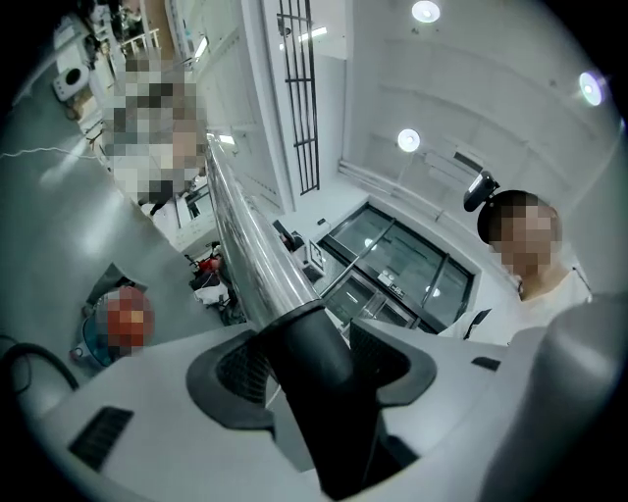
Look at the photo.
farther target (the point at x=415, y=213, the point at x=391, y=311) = the point at x=415, y=213
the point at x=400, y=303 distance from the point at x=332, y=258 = 1.75 metres
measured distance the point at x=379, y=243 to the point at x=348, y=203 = 1.34 metres
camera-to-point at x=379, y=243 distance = 3.61 metres
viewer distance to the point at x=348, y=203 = 3.84 metres
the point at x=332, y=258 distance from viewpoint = 3.37 metres
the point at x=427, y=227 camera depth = 3.27 metres
